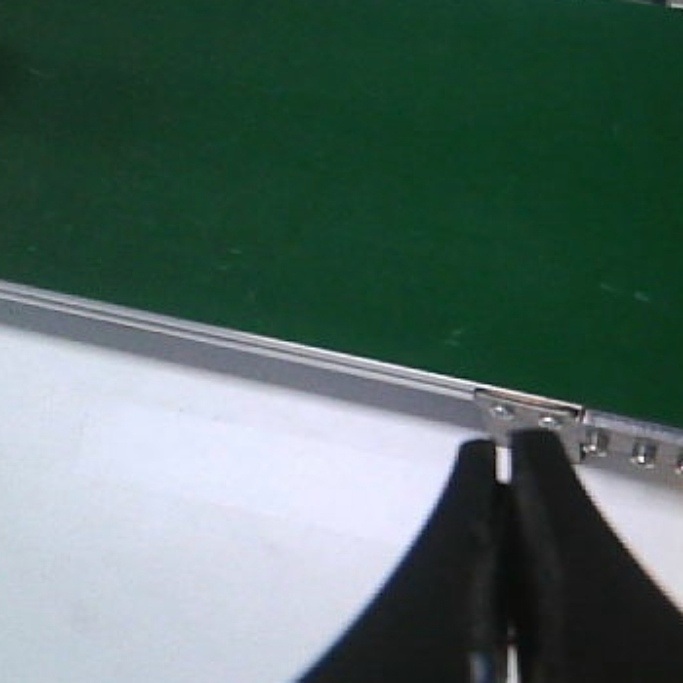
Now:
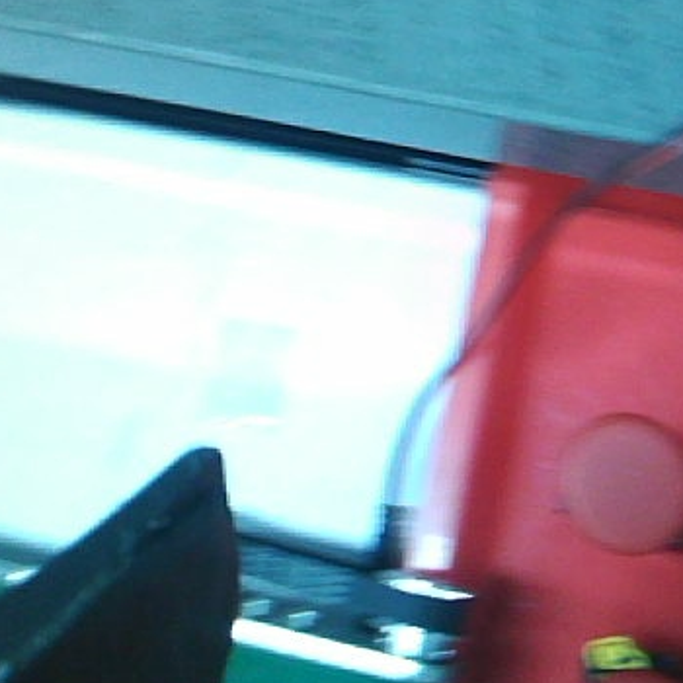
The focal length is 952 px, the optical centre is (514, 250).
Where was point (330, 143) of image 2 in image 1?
out of view
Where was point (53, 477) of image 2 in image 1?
hidden
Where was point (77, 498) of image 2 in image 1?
hidden
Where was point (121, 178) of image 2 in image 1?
out of view
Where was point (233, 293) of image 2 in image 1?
out of view
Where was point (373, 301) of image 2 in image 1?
out of view
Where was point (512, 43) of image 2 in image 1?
out of view
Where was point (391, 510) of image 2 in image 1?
out of view
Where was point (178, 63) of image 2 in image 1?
out of view
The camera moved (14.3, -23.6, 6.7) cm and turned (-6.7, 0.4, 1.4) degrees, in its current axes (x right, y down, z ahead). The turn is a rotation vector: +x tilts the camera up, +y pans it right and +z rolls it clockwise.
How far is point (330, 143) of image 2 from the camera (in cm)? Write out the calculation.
Same point in image 1: out of view, so can't triangulate
Depth ≈ 37.3 cm
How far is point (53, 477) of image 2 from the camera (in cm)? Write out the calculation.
Same point in image 1: hidden, so can't triangulate
Depth ≈ 34.5 cm
